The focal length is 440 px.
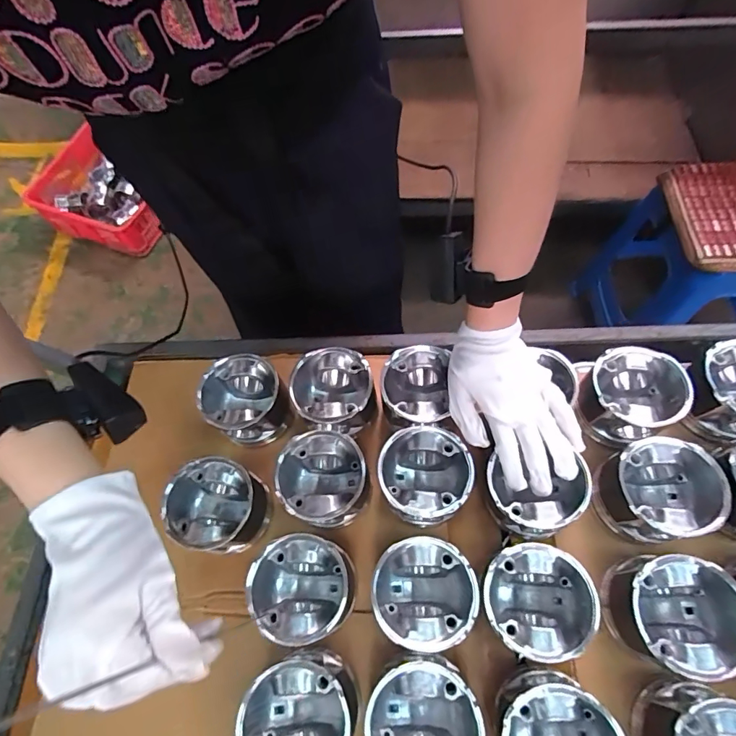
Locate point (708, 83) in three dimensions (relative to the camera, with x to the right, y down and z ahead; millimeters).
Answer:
(880, -734, 1133)

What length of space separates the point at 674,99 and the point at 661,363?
117.9 centimetres

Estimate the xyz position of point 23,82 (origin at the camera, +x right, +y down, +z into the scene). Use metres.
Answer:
(-0.202, -0.167, 0.257)

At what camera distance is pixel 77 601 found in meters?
0.242

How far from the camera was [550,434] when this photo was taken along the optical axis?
0.434 meters

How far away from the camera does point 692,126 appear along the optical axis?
119.2 centimetres

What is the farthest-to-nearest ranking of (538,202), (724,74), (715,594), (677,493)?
(724,74) → (677,493) → (715,594) → (538,202)

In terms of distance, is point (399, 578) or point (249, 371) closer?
point (399, 578)

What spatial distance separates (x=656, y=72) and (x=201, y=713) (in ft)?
5.734

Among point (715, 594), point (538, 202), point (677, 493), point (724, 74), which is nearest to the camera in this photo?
point (538, 202)

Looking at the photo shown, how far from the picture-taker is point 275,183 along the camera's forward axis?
0.484m

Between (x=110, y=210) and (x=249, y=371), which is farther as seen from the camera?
(x=110, y=210)

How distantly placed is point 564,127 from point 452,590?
412mm

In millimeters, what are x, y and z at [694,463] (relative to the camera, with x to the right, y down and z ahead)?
(320, 93, 431)

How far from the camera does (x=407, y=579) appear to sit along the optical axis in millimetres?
443

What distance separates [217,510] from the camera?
49.4cm

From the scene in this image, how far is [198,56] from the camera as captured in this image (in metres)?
0.268

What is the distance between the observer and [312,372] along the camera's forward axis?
0.526 meters

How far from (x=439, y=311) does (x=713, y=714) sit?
1.160 m

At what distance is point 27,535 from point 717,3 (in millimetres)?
2227

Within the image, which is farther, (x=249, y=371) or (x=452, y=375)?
(x=249, y=371)

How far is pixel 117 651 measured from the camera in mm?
240

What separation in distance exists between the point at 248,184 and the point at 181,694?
0.553 meters
